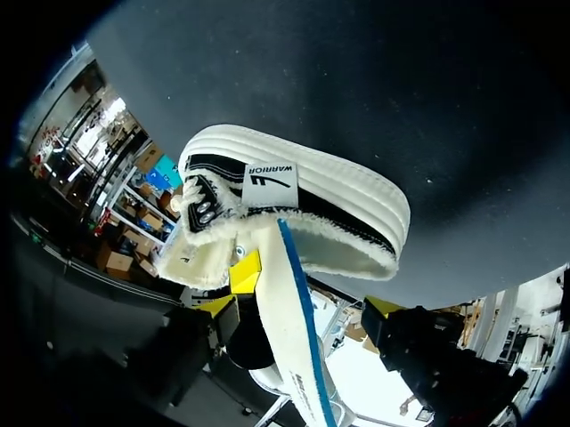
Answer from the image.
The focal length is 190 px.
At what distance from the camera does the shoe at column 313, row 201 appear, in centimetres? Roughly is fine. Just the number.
11
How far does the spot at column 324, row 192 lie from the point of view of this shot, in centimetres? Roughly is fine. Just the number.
11
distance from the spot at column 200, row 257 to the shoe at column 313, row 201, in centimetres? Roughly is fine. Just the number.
11
